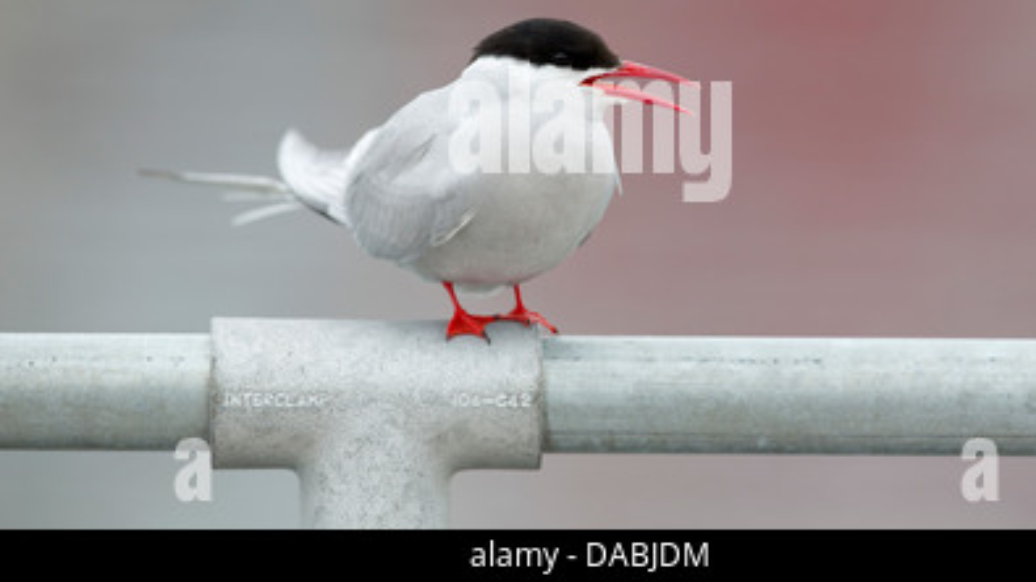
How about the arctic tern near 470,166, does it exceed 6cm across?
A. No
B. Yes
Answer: B. Yes
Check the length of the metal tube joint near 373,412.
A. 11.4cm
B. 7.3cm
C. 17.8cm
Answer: A. 11.4cm
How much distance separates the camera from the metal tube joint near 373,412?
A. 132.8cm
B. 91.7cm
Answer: B. 91.7cm
